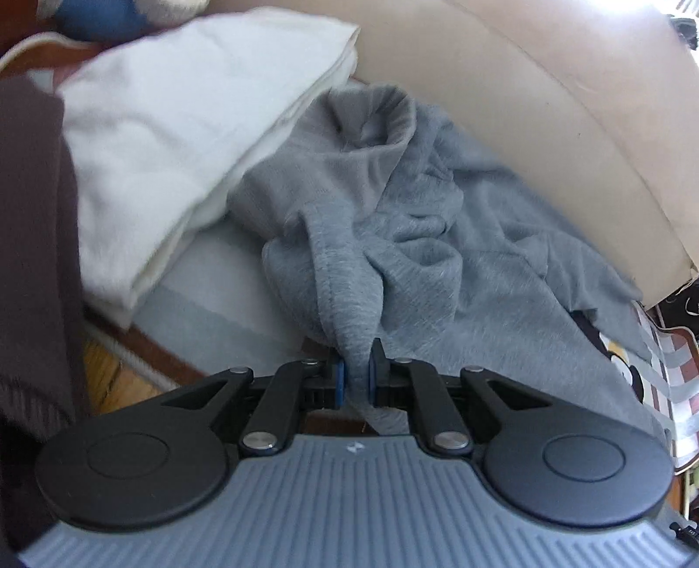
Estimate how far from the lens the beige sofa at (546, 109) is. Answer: 0.44 m
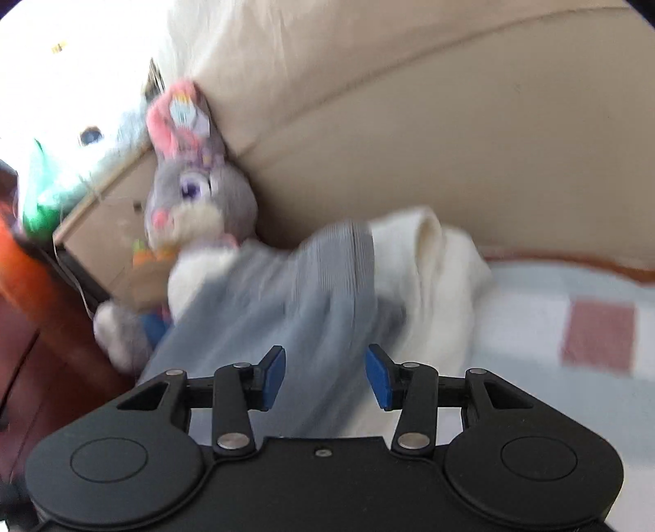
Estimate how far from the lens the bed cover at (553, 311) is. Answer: 0.19 m
